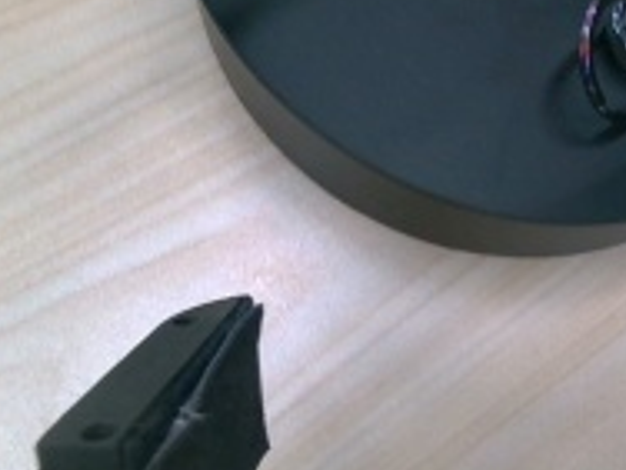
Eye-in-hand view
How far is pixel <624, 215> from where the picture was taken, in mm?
161 mm from the camera.
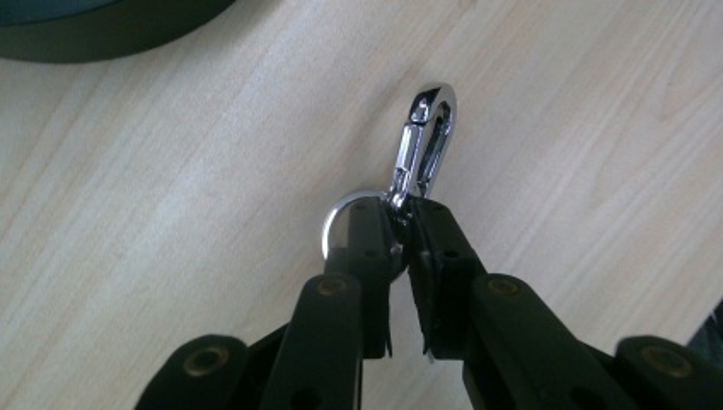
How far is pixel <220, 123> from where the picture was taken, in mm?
111 mm from the camera.
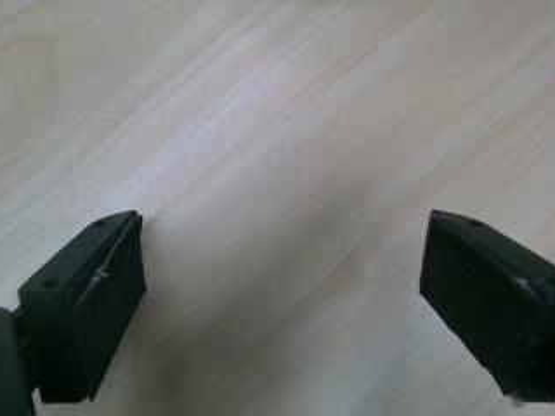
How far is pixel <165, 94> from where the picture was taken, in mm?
111 mm from the camera.
